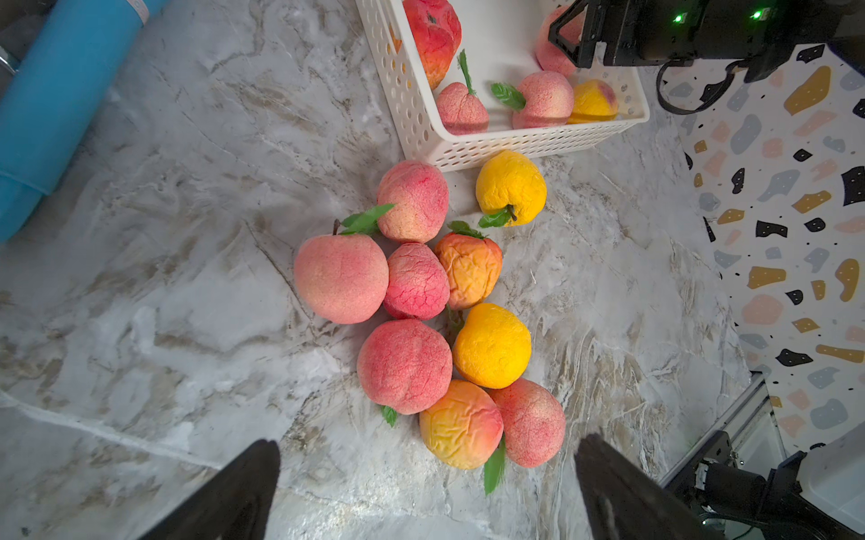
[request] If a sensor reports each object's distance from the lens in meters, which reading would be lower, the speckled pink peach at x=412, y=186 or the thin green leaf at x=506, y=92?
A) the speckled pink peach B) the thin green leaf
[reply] A
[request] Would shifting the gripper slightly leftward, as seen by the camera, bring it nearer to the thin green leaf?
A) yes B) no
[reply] B
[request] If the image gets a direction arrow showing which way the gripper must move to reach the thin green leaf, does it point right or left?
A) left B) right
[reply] B
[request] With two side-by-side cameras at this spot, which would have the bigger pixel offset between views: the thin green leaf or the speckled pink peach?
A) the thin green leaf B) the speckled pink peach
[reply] B
